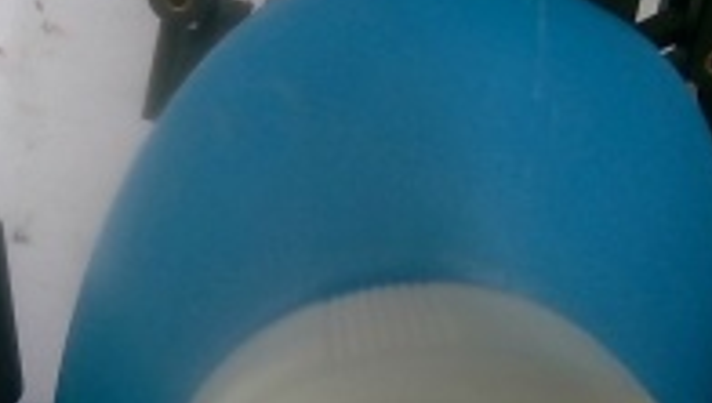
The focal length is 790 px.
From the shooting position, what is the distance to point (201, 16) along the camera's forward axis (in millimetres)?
135

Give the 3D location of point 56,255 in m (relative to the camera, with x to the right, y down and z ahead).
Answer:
(-0.133, 0.024, 0.336)

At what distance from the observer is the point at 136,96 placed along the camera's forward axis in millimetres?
327

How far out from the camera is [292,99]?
0.08m

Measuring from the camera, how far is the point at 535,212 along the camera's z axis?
80 mm

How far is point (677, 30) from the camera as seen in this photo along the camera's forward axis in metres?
0.14

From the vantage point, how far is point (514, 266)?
78 mm

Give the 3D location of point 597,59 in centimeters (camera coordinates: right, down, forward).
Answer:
(2.6, -1.5, 8.7)

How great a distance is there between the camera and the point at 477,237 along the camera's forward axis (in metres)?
0.08

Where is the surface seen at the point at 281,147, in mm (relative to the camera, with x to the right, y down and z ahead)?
(-8, -6, 82)

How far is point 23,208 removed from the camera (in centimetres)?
33.1

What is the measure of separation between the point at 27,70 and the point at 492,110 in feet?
0.94

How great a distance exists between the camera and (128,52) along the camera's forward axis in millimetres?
323
